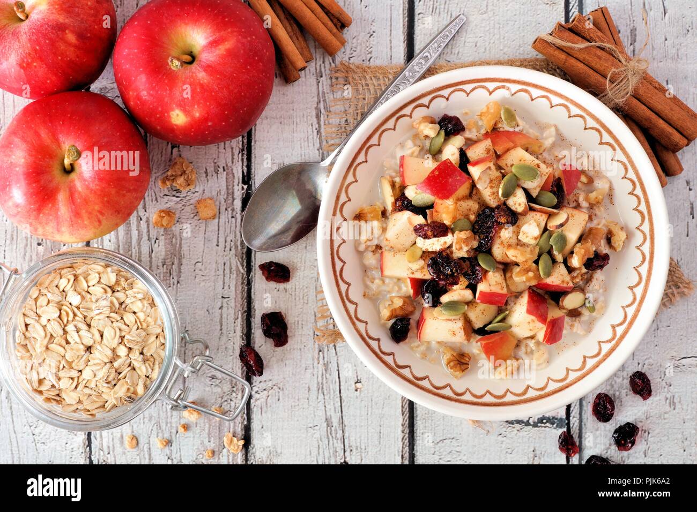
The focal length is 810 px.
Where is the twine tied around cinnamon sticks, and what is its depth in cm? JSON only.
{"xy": [615, 76], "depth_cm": 39.8}
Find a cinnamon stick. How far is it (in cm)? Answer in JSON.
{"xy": [599, 86], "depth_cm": 40.1}
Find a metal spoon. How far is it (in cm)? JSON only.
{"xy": [306, 181], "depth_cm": 40.9}
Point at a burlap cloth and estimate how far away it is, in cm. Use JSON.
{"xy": [365, 97], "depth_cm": 41.5}
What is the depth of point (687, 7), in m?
0.42
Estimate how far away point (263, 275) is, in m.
0.41
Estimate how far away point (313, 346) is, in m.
0.42
